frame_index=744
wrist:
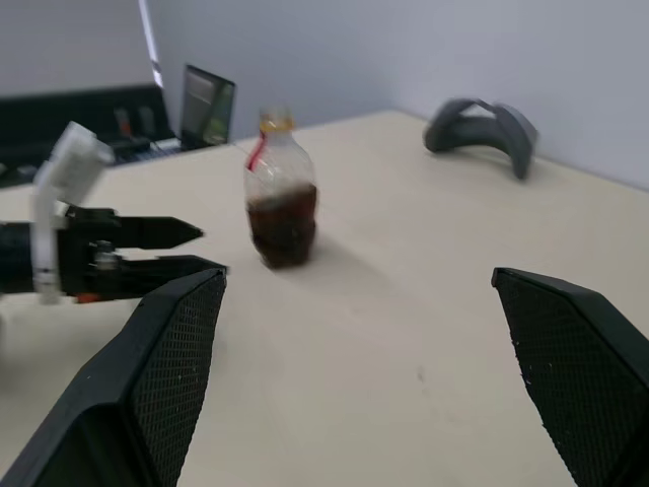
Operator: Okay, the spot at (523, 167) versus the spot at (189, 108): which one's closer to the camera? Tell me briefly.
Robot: The spot at (523, 167) is nearer the lens.
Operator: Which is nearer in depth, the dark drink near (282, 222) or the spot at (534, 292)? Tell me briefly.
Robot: That would be the spot at (534, 292).
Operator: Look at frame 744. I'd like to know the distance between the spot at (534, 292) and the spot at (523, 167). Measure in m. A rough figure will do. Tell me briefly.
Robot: ~0.59 m
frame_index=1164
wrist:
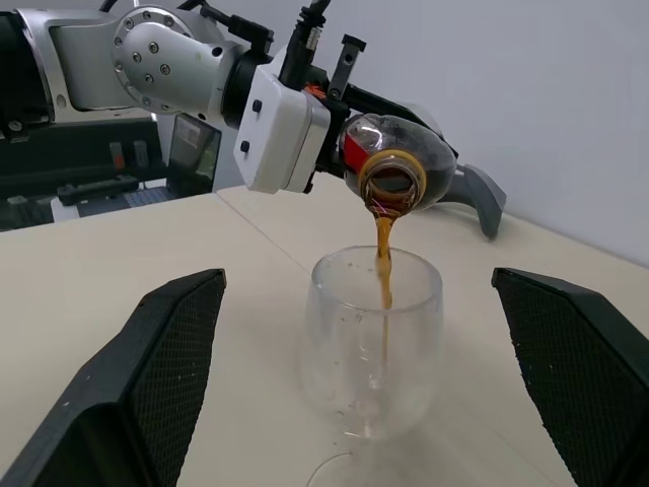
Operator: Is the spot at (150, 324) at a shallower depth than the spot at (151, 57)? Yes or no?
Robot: Yes
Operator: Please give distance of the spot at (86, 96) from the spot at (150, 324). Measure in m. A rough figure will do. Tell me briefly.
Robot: They're about 0.22 m apart.
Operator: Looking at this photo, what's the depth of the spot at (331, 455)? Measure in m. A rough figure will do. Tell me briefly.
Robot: Roughly 0.31 m from the viewpoint.
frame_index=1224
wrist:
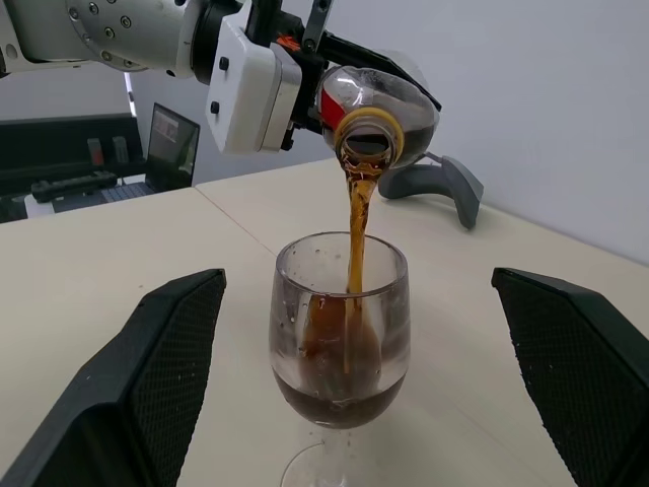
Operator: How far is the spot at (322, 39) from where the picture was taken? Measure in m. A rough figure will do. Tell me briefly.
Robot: It's roughly 0.18 m from the lens.
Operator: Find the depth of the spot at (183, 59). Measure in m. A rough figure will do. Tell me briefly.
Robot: Looks like 0.22 m.
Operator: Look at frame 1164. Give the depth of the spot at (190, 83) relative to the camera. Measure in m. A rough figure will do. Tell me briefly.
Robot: The spot at (190, 83) sits about 0.23 m away.
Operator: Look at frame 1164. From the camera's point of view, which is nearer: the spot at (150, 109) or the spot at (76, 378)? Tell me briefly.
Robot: Closer: the spot at (76, 378)
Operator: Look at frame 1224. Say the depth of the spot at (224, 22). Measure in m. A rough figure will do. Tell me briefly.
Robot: Roughly 0.17 m.
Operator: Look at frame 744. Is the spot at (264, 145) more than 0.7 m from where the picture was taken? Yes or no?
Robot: No
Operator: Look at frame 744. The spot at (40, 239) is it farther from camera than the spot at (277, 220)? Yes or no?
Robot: No
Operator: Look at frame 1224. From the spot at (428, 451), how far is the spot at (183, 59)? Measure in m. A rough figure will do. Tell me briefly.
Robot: Around 0.31 m, point to point.
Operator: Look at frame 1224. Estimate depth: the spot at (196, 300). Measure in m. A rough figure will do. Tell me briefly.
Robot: I'd say 0.08 m.
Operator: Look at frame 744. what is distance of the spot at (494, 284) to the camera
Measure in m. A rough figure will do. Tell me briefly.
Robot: 0.10 m from the camera.
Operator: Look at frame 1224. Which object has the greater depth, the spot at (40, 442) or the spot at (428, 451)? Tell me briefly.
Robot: It would be the spot at (428, 451).
